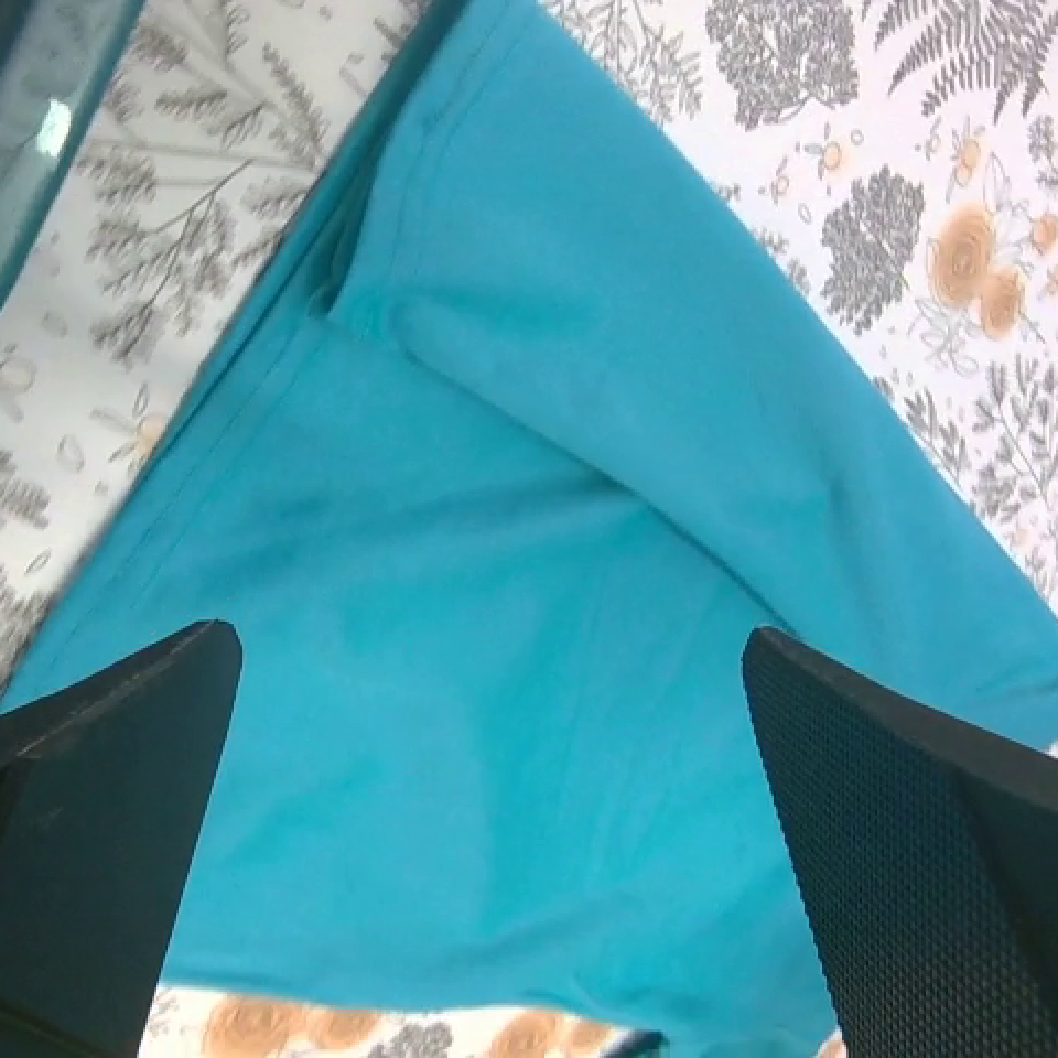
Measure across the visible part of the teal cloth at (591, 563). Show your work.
True span ≈ 32.1 cm
Edges: (229, 986), (809, 310)
Apparent span = √((809 − 229)² + (986 − 310)²) = 891 px
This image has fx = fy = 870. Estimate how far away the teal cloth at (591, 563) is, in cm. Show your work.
Depth = focal length × true span / apparent span = 870 × 32.1 / 891 = 31.3 cm
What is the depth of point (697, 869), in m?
0.42
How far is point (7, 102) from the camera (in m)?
0.20
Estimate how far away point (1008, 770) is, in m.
0.08
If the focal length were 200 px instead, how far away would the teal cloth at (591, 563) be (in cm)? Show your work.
Depth = focal length × true span / apparent span = 200 × 32.1 / 891 = 7.2 cm
